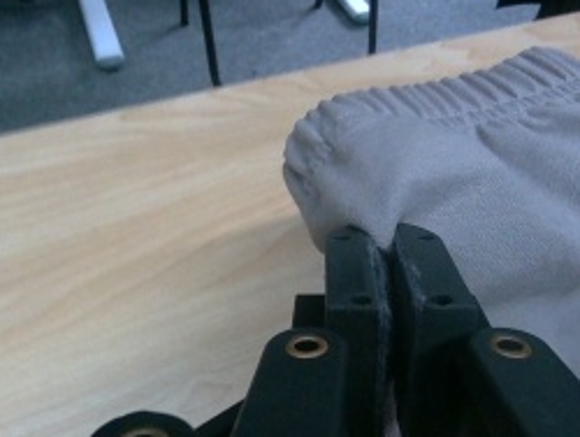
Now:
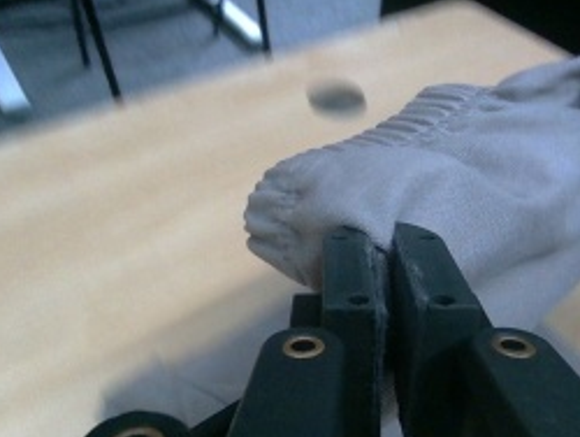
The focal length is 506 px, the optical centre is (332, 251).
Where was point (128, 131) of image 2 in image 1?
[249, 119]
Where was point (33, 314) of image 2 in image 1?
[113, 364]
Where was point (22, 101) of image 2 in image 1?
[116, 52]
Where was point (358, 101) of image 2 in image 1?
hidden
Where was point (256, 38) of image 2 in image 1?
[361, 12]
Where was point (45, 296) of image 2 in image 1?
[130, 338]
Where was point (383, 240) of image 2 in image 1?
moved
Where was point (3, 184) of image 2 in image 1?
[95, 171]
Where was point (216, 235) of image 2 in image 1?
hidden
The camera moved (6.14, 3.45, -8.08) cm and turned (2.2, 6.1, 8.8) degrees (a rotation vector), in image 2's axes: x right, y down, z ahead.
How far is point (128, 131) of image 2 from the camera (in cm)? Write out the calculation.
Match in image 1: (249, 119)
Lens distortion: small
With the camera's turn undone = (249, 119) rotated by (-2.2, -6.1, -8.8) degrees = (175, 155)
Disparity in x = 175 - 128 = 47 px
Pixels from centre = 175 - 332 = -157 px
Depth = (focal length * move right - pixels from centre * move ahead) / disparity = (506 * 6.14 - (-157) * (-8.08)) / 47 = (3106.84 - 1268.56) / 47 = 1838.28 / 47 = 39.1 cm
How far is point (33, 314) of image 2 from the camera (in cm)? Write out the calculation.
Match in image 1: (113, 364)
Lens distortion: small
With the camera's turn undone = (113, 364) rotated by (-2.2, -6.1, -8.8) degrees = (66, 430)
Disparity in y = 430 - 314 = 116 px
Pixels from centre = 430 - 251 = 179 px
Depth = (focal length * move down - pixels from centre * move ahead) / disparity = (506 * 3.45 - 179 * (-8.08)) / 116 = (1745.7 - (-1446.32)) / 116 = 3192.02 / 116 = 27.5 cm
